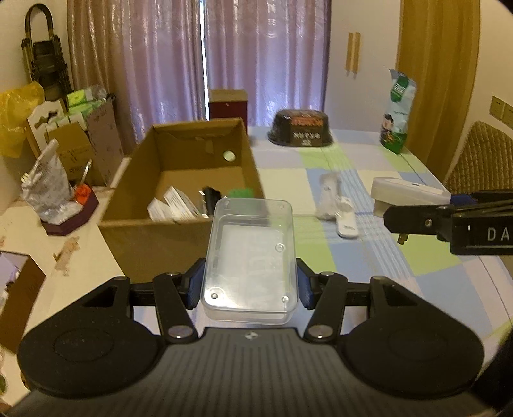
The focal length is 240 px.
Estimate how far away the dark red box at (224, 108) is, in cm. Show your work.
Actual size: about 10.2 cm
Edge pixels: (208, 108), (247, 110)
Apparent size = sqrt((247 - 208)^2 + (110 - 108)^2) = 39 px
Depth = focal length * actual size / apparent size = 240 * 10.2 / 39 = 62.8 cm
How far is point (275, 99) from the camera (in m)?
1.55
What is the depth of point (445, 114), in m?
0.76
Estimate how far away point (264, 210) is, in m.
0.16
